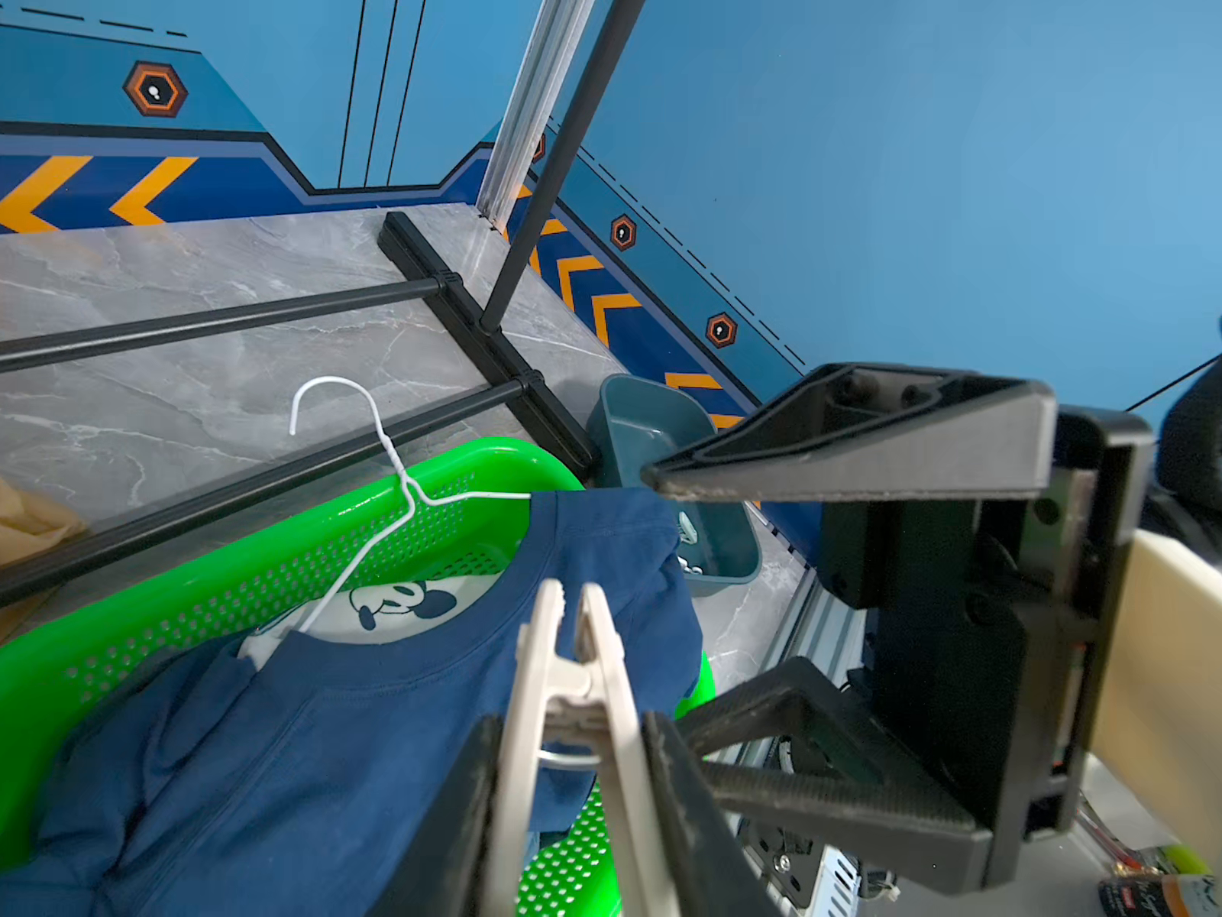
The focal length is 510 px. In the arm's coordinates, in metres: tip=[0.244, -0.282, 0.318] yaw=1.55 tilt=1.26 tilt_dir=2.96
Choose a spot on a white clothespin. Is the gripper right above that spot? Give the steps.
White clothespin: at (565, 698)
Where the gripper would land: (576, 740)
Error right in the image ≈ -0.006 m
Error up in the image ≈ 0.004 m
Image right, in the arm's axes = (cos(yaw), sin(yaw)) = (cos(1.55), sin(1.55)) = (0.021, 1.000)
Image up, in the arm's axes = (-sin(yaw), cos(yaw)) = (-1.000, 0.021)
Move = error right * image right + error up * image up = -0.006 * (0.021, 1.000) + 0.004 * (-1.000, 0.021) = (-0.004, -0.006) m
Goal = tip + move = (0.244, -0.282) + (-0.004, -0.006) = (0.240, -0.288) m
Distance to move = sqrt((-0.004)^2 + (-0.006)^2) = 0.007 m
Lined up (within 0.02 m)? 0.007 < 0.02, so yes
